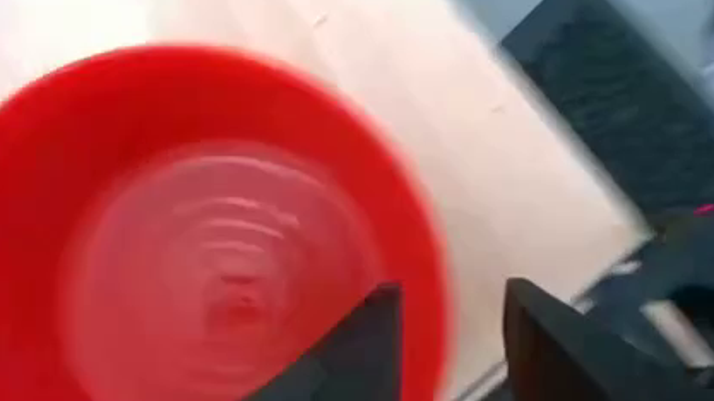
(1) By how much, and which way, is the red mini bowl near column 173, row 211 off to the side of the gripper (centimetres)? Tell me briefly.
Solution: For the red mini bowl: 7.1cm left.
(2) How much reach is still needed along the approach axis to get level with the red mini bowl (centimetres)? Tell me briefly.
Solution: Approx. 4.2cm.
